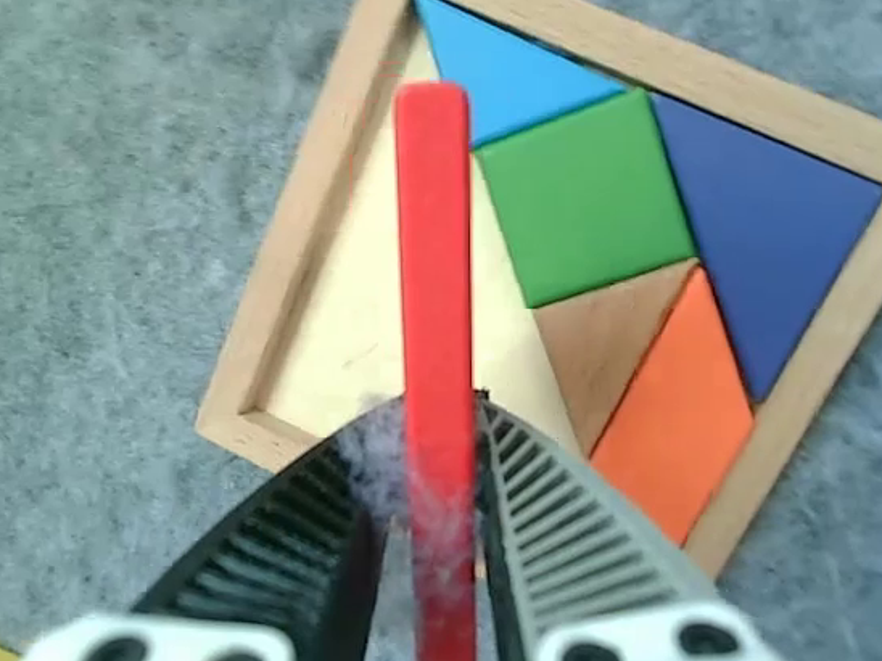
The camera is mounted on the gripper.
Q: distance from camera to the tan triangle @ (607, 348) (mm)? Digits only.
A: 143
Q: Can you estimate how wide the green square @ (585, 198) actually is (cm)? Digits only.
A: 3.3
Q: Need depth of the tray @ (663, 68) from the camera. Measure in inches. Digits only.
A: 5.2
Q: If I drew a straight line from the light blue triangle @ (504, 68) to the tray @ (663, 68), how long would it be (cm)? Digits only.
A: 2.9
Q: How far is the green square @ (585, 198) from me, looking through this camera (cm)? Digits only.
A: 13.9
